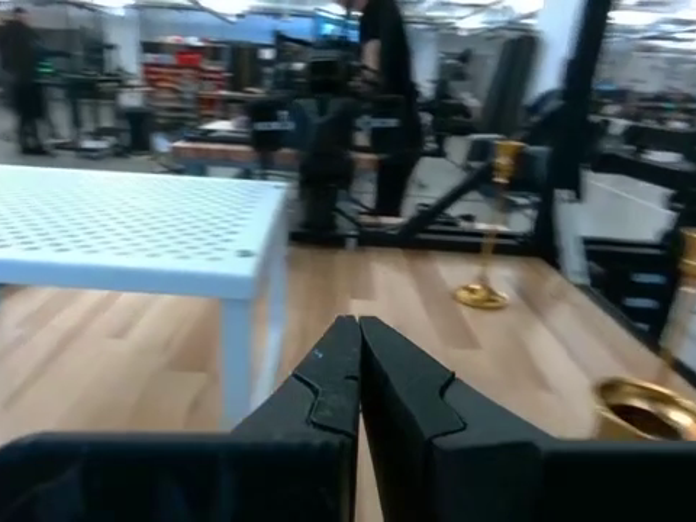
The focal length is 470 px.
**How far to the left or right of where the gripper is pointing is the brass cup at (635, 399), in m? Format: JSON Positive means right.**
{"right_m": 0.252}

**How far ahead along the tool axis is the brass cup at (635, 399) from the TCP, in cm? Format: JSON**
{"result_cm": 22.5}

